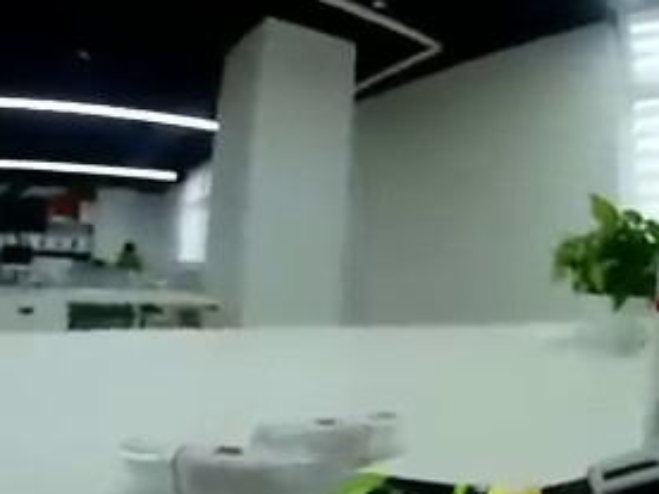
Measured from the camera, the closer of the surface at column 395, row 235 and the table at pixel column 5, row 471 is the table at pixel column 5, row 471.
The distance separating the surface at column 132, row 77 and the table at pixel column 5, row 471 is roughly 14.3 ft.
In this photo, of the surface at column 96, row 242 and the surface at column 626, row 263, the more distant one is the surface at column 96, row 242.
The surface at column 132, row 77 has a depth from the camera of 13.2 ft.
